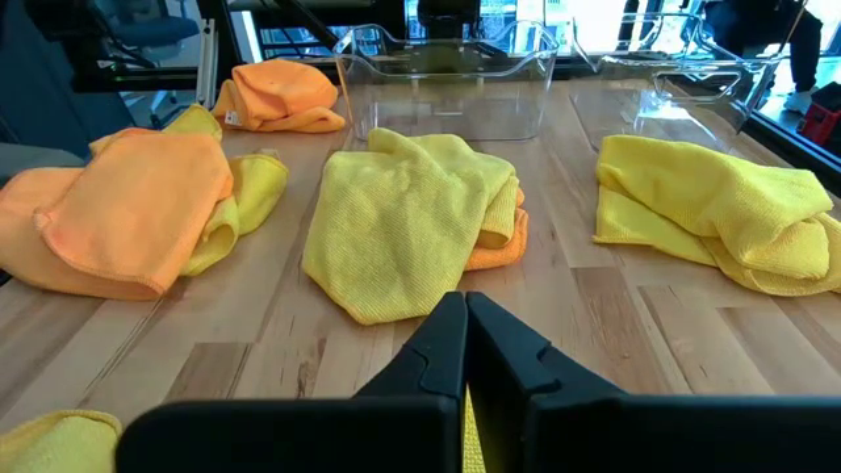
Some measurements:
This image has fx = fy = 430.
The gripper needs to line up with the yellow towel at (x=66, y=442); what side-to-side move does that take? Something like 186 mm left.
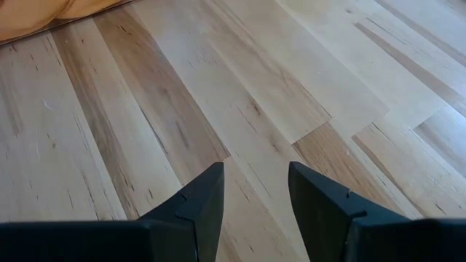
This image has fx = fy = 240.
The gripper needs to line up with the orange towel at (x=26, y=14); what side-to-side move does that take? Something like 217 mm left.
